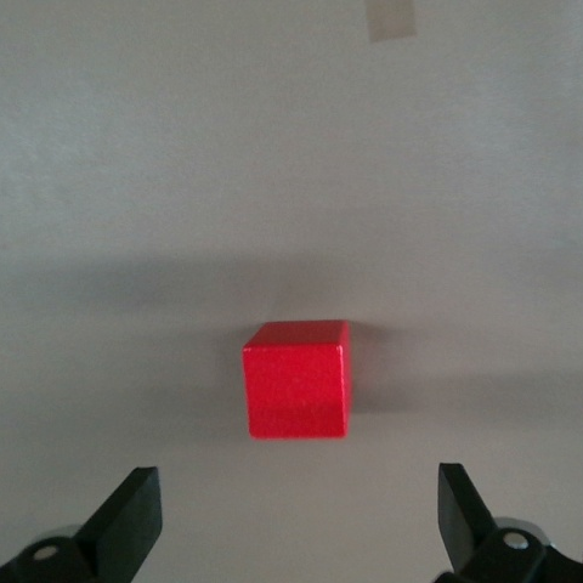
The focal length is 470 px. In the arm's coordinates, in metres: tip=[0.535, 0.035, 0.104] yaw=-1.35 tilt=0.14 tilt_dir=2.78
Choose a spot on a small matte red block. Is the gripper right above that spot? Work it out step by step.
Small matte red block: at (296, 361)
Going straight down, the gripper lands at: (321, 394)
Offset right in the picture ≈ -0.012 m
Offset up in the picture ≈ 0.017 m
Picture right, in the arm's axes = (cos(yaw), sin(yaw)) = (cos(-1.35), sin(-1.35)) = (0.219, -0.976)
Picture up, in the arm's axes = (-sin(yaw), cos(yaw)) = (0.976, 0.219)
Move = offset right · picture right + offset up · picture up = -0.012 · (0.219, -0.976) + 0.017 · (0.976, 0.219) = (0.014, 0.015) m
Target = tip + move = (0.535, 0.035) + (0.014, 0.015) = (0.549, 0.050) m
Length of the move = √(0.014² + 0.015²) = 0.021 m
Lined up (within 0.02 m)? 0.021 ≥ 0.02, so no
